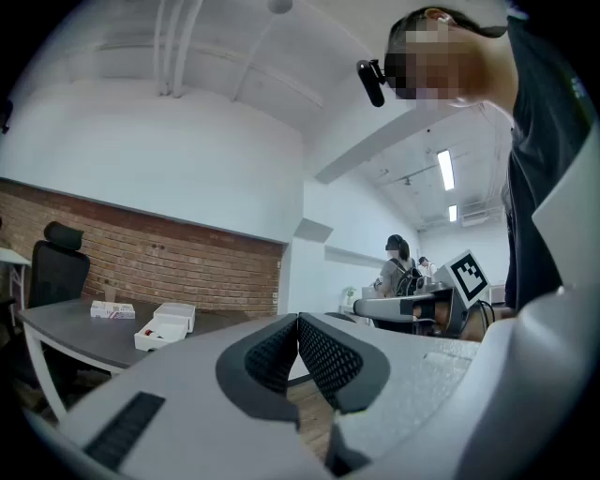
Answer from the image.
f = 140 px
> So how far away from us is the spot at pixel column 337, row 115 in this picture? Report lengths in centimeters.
I'd estimate 128.2 centimeters.
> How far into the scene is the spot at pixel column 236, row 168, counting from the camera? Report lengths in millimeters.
Its depth is about 1201 millimeters.
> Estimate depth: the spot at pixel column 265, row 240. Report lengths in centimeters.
I'd estimate 134.2 centimeters.
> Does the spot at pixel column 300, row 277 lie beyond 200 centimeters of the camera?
No
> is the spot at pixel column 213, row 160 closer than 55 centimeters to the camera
No
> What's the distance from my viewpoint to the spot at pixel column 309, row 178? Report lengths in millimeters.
1420 millimeters from the camera.
